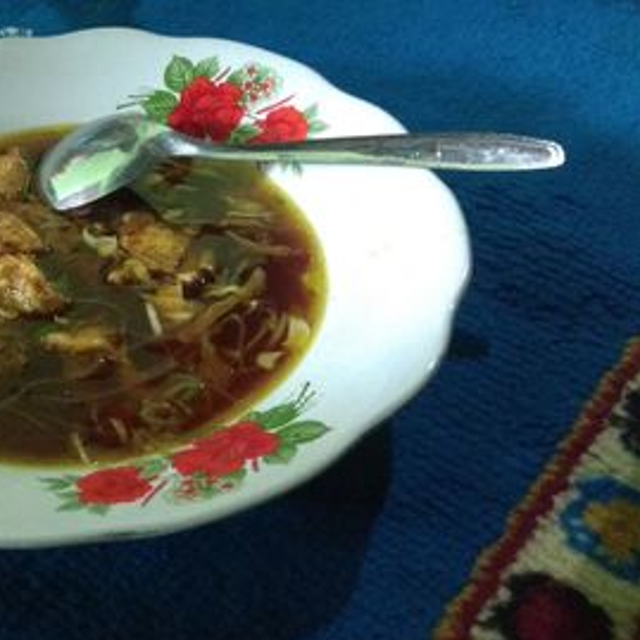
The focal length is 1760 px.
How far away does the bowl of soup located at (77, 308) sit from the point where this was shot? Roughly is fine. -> 54 centimetres
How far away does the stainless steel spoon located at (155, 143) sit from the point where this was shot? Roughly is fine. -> 58 centimetres
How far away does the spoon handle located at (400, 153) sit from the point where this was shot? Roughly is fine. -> 51 centimetres
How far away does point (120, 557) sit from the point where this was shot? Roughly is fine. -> 47 centimetres
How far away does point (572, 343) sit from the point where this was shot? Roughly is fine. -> 51 centimetres
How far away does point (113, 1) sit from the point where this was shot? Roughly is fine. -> 71 centimetres
